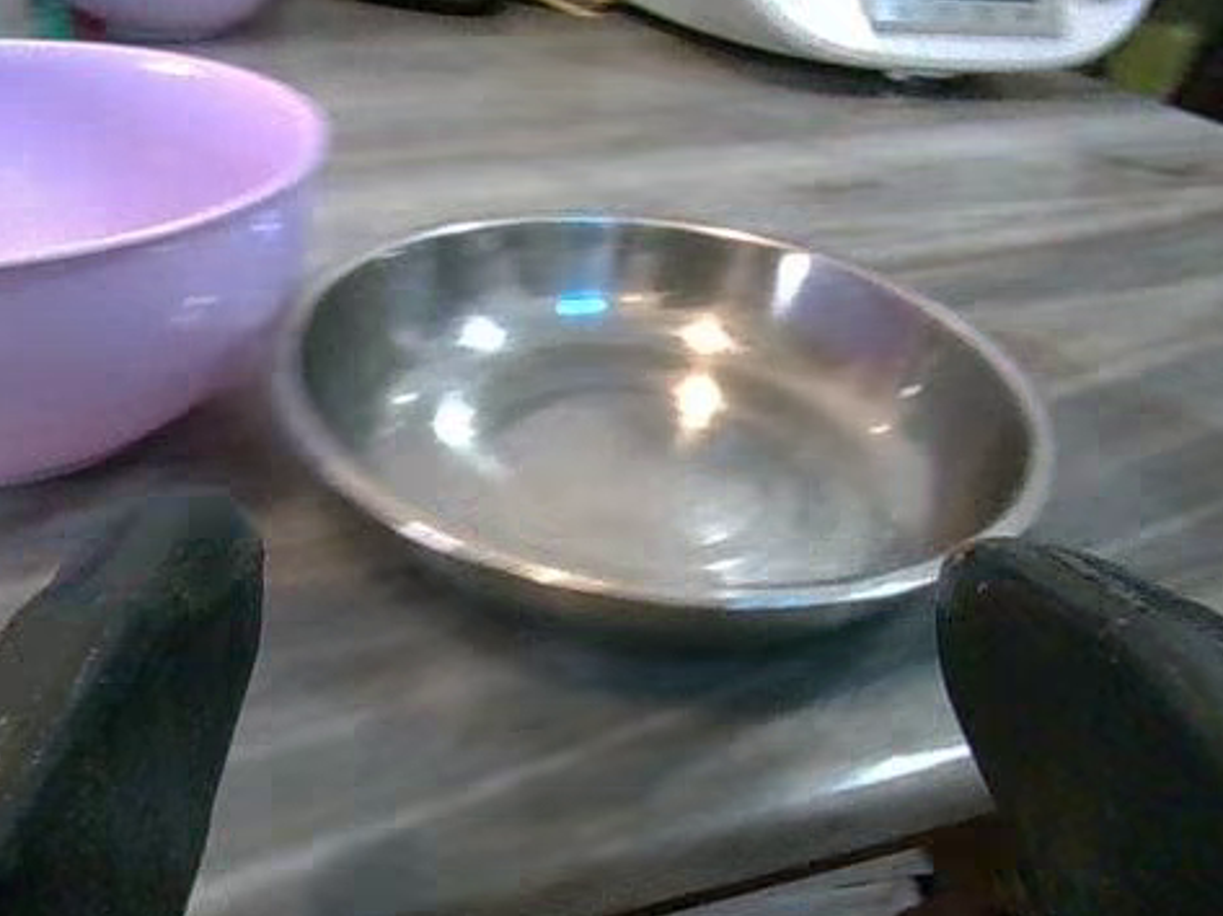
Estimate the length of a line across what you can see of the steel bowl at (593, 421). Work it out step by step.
Real size ≈ 14.8 cm
Edge pixels: (270, 385), (1051, 472)
Apparent size = √((1051 − 270)² + (472 − 385)²) = 786 px
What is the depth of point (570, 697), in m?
0.175
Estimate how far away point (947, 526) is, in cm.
20.9
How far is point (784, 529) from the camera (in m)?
0.218
